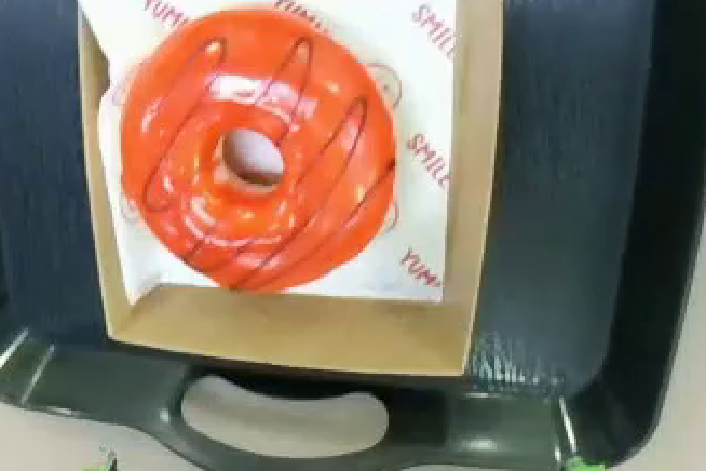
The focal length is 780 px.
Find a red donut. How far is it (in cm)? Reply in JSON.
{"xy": [260, 70], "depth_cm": 23.1}
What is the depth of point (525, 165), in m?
0.269
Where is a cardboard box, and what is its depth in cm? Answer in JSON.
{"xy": [389, 338], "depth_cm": 28.5}
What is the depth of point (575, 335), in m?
0.291
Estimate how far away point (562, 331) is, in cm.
29.1
